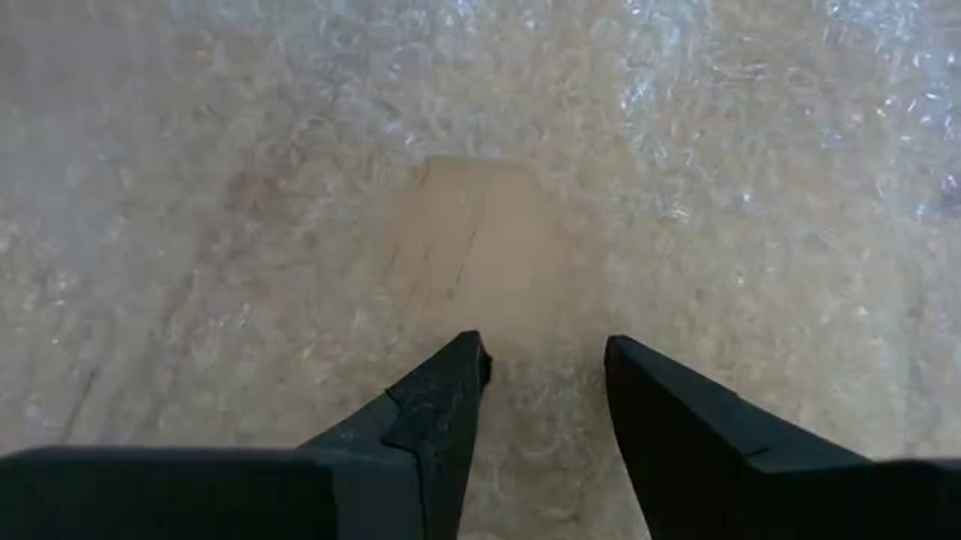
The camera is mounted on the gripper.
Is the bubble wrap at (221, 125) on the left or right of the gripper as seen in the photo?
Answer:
Pretty sure it's left.
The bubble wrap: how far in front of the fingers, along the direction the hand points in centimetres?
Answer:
3.6 centimetres ahead.
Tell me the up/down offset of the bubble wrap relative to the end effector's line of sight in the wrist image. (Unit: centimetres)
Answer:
Estimate: 4.9 centimetres up.
